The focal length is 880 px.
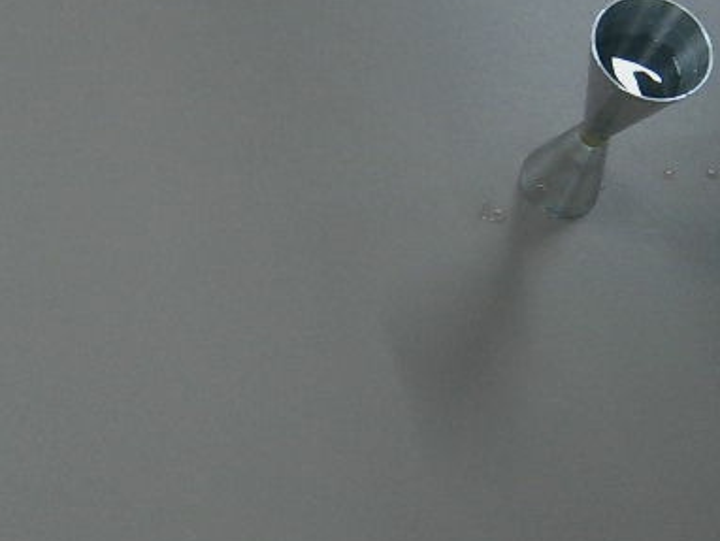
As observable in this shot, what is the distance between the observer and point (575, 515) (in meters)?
0.375

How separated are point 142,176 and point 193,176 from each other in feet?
0.078

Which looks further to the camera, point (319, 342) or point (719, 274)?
point (719, 274)

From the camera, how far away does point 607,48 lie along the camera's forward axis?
1.156 feet

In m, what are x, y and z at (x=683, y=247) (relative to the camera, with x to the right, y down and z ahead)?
(0.159, -0.011, 0.427)

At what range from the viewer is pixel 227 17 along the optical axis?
457 mm

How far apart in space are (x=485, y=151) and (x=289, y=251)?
0.112 metres

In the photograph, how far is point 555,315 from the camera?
0.409 metres

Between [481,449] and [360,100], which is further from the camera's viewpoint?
[360,100]

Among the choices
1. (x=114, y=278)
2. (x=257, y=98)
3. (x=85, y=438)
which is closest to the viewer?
(x=85, y=438)

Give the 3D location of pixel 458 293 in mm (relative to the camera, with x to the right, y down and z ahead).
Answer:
(46, 11, 409)

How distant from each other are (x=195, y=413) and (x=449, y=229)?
146mm

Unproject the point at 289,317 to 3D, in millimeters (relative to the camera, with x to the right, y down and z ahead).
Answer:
(-32, 21, 399)

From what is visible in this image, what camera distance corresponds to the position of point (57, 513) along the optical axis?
361 millimetres

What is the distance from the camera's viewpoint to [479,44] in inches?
18.21

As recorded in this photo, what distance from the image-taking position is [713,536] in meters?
0.376

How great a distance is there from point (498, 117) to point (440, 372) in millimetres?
139

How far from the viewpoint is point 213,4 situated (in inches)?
18.10

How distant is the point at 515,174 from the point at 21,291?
23.8 cm

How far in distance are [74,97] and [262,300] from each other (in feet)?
0.460

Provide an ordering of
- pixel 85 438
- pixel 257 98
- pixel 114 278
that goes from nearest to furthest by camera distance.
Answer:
pixel 85 438, pixel 114 278, pixel 257 98

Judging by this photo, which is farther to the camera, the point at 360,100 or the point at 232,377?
the point at 360,100

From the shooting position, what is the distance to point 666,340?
408 millimetres
